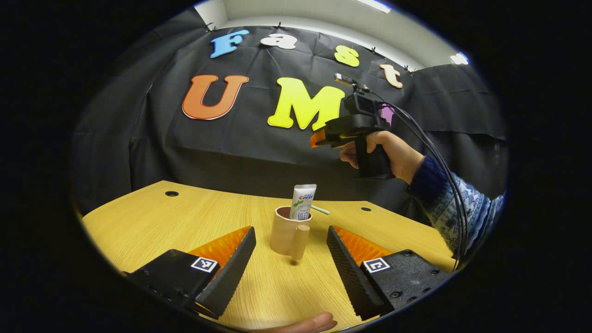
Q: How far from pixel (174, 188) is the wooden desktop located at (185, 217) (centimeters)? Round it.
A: 25 centimeters
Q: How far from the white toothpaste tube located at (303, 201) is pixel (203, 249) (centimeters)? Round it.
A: 17 centimeters
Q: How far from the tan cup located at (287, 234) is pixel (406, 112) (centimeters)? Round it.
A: 103 centimeters
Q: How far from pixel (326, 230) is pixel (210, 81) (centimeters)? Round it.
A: 82 centimeters
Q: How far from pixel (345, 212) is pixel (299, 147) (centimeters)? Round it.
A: 35 centimeters
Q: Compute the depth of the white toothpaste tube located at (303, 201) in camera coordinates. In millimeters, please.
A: 232 millimeters
